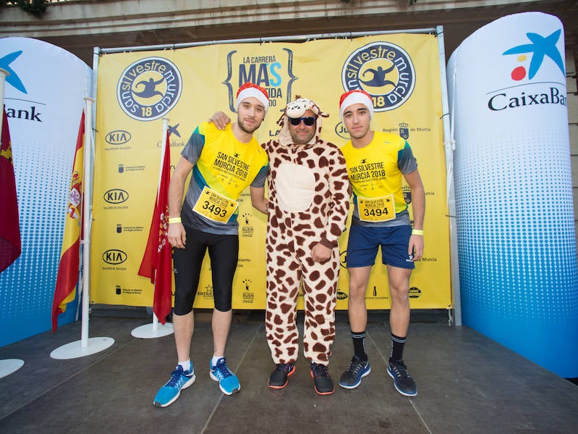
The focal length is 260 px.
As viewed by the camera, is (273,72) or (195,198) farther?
(273,72)

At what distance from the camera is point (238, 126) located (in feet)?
6.19

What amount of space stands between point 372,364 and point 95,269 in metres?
3.39

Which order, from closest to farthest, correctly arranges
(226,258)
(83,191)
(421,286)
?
(226,258) → (83,191) → (421,286)

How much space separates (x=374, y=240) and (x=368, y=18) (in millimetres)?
3542

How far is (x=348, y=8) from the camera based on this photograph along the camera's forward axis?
3678 mm

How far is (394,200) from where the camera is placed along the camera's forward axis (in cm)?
198

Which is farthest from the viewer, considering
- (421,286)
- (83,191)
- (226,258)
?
(421,286)

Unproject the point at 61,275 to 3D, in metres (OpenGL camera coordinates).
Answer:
(-2.10, -0.54, -2.39)

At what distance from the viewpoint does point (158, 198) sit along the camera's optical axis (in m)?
2.69

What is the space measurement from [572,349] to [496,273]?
89 cm

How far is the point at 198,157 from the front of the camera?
1.82 metres

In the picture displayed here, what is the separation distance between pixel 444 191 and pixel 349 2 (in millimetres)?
2877

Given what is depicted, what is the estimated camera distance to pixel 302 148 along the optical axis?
1.83 metres

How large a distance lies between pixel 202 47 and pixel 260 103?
88.5 inches

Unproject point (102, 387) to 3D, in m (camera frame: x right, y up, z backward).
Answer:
(-1.33, -1.22, -1.86)

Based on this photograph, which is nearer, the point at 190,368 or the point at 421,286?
the point at 190,368

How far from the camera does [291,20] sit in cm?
377

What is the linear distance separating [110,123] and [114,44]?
68.3 inches

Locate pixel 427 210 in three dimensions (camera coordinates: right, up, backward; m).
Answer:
(1.64, 0.08, -3.15)

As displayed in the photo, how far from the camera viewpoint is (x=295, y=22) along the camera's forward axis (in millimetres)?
3809

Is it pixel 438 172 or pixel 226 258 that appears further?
pixel 438 172

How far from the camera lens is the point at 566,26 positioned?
149 inches
